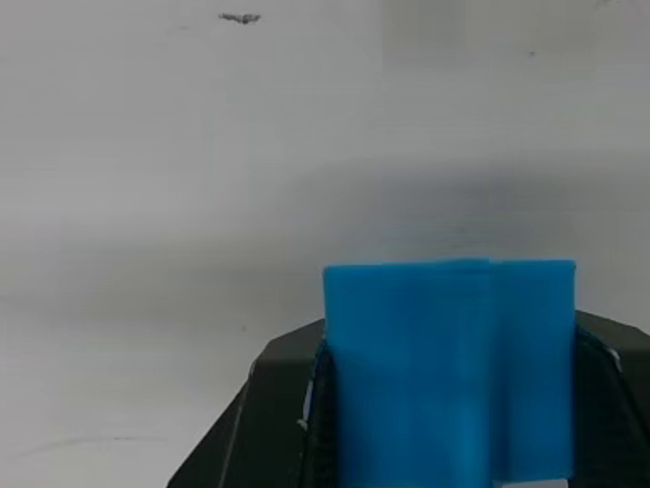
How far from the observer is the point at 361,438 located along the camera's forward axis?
0.081 meters

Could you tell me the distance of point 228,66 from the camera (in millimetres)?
102

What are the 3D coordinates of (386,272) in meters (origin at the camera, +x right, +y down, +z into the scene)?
(0.008, 0.004, 0.080)

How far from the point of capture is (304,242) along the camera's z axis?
10.0 centimetres

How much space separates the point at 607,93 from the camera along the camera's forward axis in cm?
9.9

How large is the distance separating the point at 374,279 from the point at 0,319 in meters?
0.059

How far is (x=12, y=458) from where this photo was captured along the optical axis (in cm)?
10.3

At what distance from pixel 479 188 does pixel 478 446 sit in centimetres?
4.0

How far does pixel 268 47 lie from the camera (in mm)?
102

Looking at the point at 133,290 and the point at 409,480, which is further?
the point at 133,290

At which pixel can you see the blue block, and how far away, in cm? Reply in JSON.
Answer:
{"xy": [449, 376], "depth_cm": 7.7}

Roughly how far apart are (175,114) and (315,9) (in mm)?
27

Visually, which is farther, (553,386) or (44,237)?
(44,237)

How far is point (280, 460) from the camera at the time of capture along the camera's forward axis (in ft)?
0.209

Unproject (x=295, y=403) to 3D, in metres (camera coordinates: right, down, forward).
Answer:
(-0.003, 0.017, 0.070)

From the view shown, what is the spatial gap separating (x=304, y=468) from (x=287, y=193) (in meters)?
0.047

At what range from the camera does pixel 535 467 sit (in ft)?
0.261
